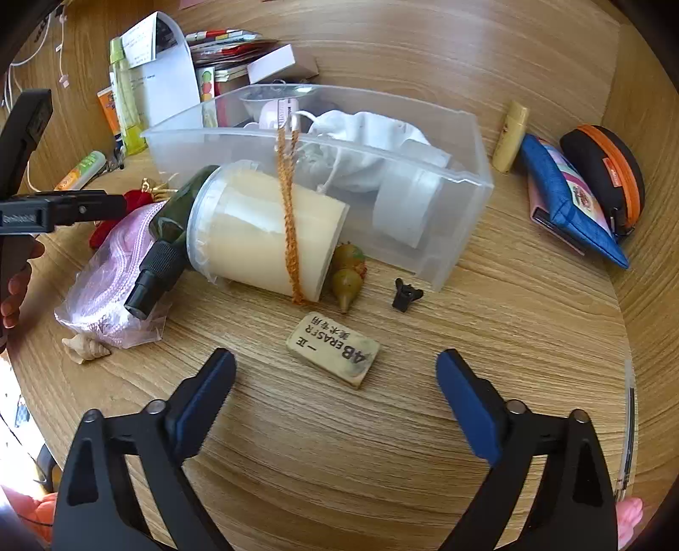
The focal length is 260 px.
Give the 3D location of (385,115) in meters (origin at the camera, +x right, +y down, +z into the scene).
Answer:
(0.050, -0.165, 0.220)

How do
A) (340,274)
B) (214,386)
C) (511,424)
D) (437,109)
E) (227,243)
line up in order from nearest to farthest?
(511,424)
(214,386)
(227,243)
(340,274)
(437,109)

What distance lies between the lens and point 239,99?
0.24 metres

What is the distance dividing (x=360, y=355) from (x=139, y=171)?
1.156 ft

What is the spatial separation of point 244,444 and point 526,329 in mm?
176

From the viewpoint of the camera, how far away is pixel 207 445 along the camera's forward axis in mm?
92

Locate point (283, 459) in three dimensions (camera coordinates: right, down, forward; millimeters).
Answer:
(-22, 77, 93)

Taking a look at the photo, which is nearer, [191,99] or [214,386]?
[214,386]

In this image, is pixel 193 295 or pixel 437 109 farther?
pixel 437 109

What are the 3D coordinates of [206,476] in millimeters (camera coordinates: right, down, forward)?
(-58, 88, 82)

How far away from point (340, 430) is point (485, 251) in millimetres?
164

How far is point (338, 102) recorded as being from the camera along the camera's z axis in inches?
8.87

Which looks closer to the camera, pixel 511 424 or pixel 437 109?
pixel 511 424

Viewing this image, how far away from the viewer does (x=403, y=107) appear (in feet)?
0.67

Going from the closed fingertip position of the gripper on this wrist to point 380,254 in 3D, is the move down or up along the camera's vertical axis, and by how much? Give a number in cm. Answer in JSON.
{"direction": "up", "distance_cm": 5.3}

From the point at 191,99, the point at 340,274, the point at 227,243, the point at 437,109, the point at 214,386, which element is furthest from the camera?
the point at 191,99

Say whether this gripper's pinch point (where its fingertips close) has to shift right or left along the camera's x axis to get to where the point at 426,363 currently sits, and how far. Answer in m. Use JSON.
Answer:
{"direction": "right", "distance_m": 0.045}

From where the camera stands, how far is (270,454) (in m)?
0.09

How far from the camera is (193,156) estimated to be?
0.493 ft

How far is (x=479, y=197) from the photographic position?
0.320ft

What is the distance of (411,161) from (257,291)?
4.23 inches

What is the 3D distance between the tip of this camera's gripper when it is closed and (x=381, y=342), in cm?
2.3

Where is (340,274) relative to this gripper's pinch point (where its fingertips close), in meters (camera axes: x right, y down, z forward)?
(0.001, -0.040, 0.010)

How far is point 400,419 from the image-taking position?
10.6 centimetres

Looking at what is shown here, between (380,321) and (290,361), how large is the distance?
0.05 m

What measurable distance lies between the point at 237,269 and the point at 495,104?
0.38m

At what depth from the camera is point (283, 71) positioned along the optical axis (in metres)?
0.25
